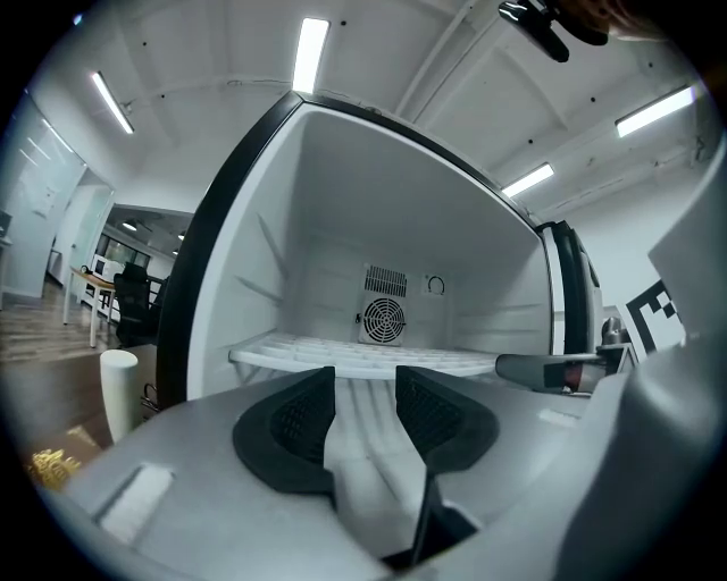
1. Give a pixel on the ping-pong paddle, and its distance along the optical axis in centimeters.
No ping-pong paddle in view, so I can't say.
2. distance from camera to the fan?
30.2 cm
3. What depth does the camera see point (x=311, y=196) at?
18.9 cm
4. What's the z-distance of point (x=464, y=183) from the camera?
15.0 cm
